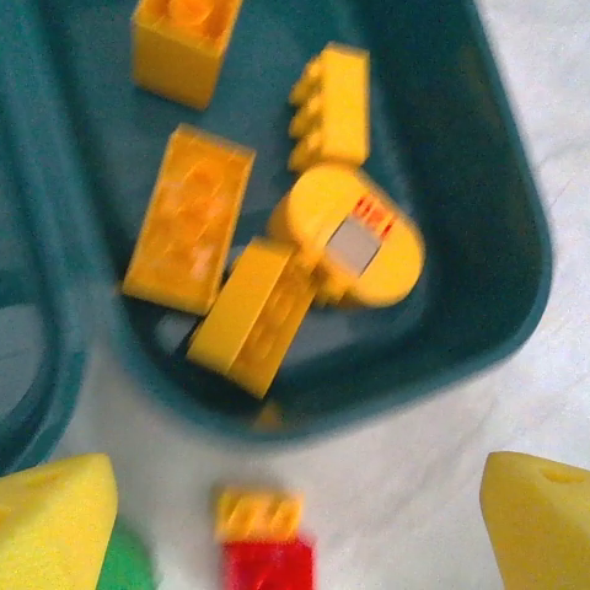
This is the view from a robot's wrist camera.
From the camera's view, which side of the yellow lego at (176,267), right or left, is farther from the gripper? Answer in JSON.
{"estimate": "left"}
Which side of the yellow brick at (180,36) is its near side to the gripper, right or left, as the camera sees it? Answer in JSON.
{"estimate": "right"}
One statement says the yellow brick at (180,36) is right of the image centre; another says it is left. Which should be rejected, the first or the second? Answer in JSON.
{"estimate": "the first"}
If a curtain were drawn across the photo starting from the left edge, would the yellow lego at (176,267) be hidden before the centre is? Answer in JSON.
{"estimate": "yes"}
